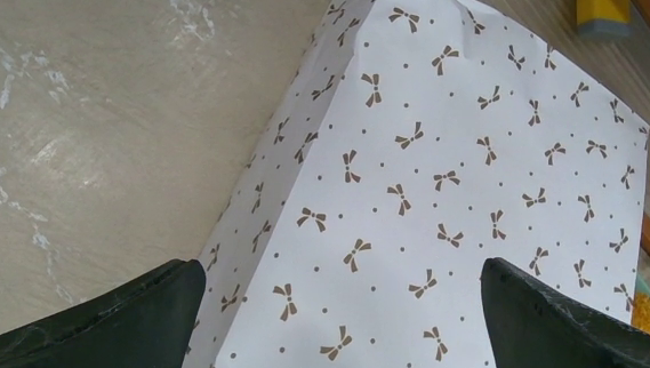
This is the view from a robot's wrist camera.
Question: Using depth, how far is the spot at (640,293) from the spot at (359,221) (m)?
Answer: 0.282 m

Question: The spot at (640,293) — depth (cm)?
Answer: 38.5 cm

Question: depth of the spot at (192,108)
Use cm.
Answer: 30.7 cm

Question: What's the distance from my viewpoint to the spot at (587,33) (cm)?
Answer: 39.5 cm

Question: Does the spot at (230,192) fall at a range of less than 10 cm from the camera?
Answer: no

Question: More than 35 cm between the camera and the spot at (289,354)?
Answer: no

